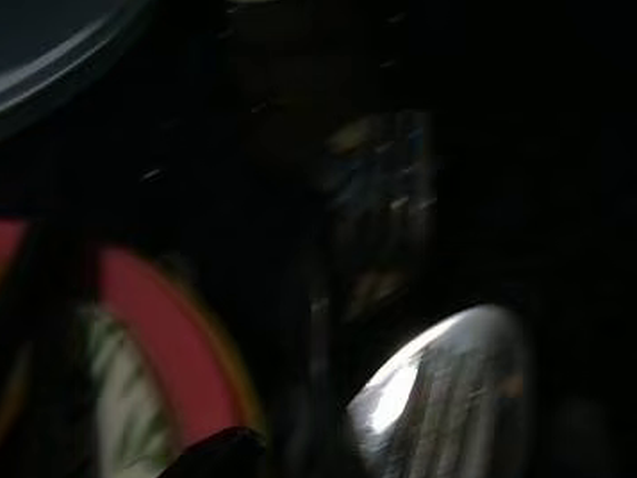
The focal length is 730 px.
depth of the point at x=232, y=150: 222 mm.
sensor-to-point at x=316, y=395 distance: 127 mm.
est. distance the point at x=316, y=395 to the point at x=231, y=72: 160 mm.
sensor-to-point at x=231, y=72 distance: 260 mm.
